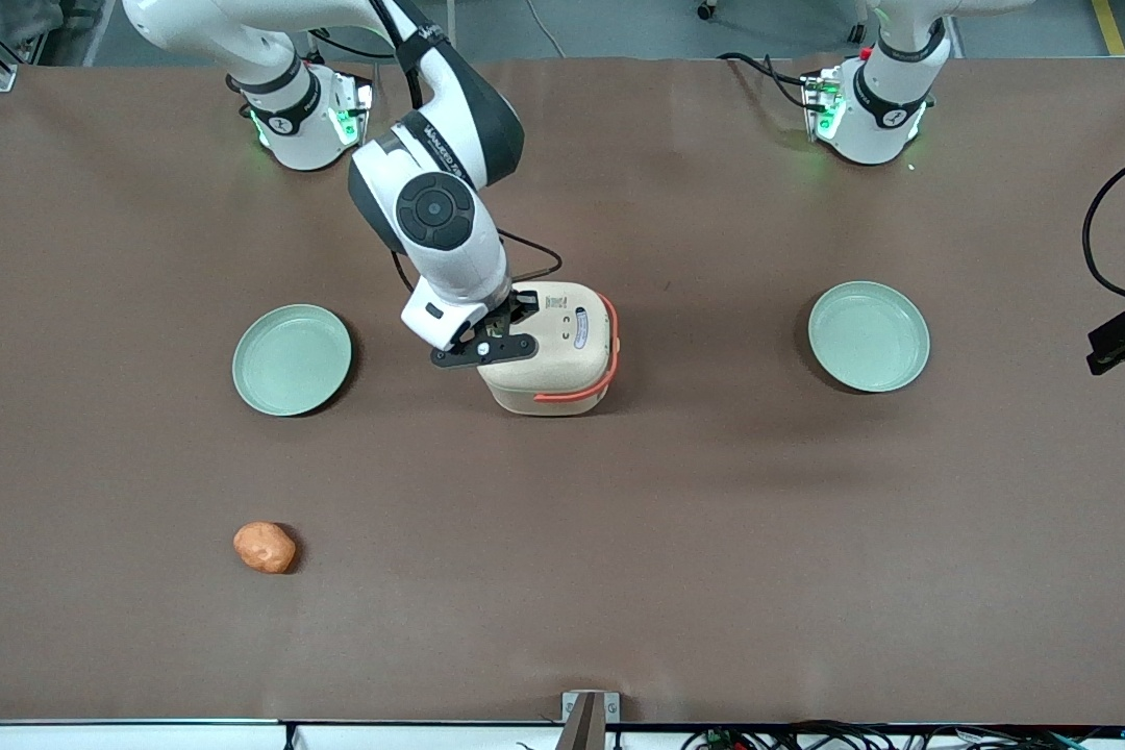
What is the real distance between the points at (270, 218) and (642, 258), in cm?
68.6
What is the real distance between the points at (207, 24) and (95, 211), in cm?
52.5
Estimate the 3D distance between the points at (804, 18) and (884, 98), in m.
1.601
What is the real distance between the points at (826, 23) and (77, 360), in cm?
249.2
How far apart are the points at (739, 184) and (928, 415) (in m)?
0.524
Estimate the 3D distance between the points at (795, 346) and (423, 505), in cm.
66.2
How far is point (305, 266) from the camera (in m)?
1.228
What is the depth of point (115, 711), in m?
0.972
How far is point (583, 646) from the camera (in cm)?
98.7
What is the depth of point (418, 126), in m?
0.643
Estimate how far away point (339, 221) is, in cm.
125.8
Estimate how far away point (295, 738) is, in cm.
96.2
